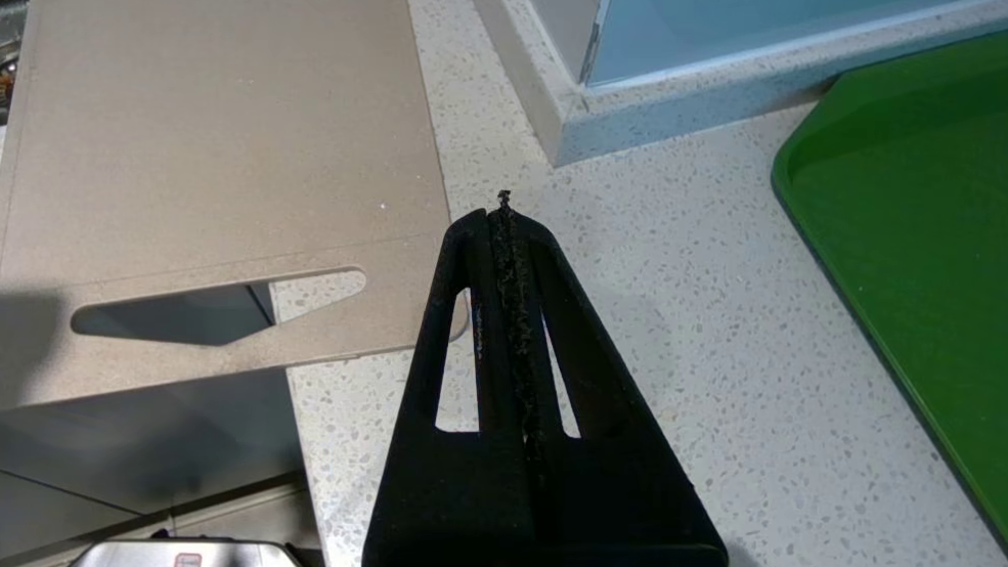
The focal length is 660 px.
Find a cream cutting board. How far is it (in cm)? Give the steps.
Position in the image: (206, 112)
Edges: (1, 166), (428, 106)
Size in pixels = √((428 - 1)² + (166 - 106)²) = 431 px
Actual size ≈ 24.7 cm
Distance = focal length × actual size / size in pixels = 660 × 24.7 / 431 = 37.8 cm
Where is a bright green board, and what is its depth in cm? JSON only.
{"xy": [955, 245], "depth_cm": 34.3}
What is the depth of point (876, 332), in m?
0.309
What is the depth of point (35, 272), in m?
0.343
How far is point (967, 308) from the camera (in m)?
0.326
